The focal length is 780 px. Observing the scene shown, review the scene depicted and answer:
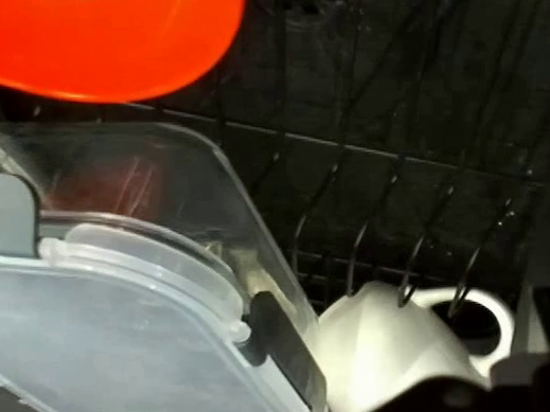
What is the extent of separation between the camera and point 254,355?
0.282 meters

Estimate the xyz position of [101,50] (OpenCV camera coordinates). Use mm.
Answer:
(-55, -51, 279)

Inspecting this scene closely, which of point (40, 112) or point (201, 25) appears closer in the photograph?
point (201, 25)

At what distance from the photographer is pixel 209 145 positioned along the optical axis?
298mm

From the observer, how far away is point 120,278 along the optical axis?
9.81 inches

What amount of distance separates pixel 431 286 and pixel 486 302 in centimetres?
3.6

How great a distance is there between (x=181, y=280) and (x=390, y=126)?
0.145 meters

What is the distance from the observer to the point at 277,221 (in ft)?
1.359

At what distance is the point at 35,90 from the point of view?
28.3 centimetres

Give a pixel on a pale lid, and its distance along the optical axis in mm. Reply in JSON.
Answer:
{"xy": [73, 330], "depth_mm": 297}

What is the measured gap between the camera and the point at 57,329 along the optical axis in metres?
0.301

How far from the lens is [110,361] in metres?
0.319

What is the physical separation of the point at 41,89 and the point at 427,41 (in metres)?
0.144

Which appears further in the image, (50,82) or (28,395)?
(28,395)

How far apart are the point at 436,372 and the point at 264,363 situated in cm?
14.2

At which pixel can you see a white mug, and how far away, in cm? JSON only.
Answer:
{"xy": [392, 340], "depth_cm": 40.5}

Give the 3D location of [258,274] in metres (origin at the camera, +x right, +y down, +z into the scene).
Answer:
(-0.006, 0.026, 0.297)

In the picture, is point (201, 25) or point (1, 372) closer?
point (201, 25)

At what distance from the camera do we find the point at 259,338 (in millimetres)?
279
